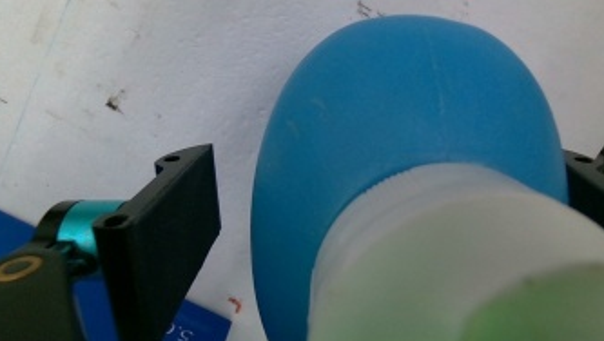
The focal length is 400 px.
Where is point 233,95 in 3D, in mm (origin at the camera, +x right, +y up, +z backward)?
(-37, 41, -218)

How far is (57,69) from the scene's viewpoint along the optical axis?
0.718 feet

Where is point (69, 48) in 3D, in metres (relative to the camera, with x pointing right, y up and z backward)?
(-0.122, 0.065, -0.216)

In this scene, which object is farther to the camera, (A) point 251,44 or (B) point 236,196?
(B) point 236,196

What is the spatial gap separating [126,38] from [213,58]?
0.151 ft

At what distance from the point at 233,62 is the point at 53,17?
94 mm

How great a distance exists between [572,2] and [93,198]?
0.947 feet

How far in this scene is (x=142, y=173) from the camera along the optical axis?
0.23m

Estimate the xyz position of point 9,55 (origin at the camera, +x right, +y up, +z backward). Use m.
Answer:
(-0.153, 0.061, -0.218)

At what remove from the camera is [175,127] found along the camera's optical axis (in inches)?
8.81

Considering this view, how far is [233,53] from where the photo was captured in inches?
8.38

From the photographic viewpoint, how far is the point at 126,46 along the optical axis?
21.4 centimetres

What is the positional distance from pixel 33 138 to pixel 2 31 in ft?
0.19

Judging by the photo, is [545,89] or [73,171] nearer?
[545,89]

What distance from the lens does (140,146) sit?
0.23 meters

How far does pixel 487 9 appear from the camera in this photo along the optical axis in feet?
0.66

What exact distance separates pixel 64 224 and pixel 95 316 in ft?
0.50

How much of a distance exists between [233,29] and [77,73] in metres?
0.09

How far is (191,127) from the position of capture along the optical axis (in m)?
0.22

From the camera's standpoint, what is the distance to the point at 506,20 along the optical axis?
202 mm

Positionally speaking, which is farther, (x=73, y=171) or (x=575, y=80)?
(x=73, y=171)
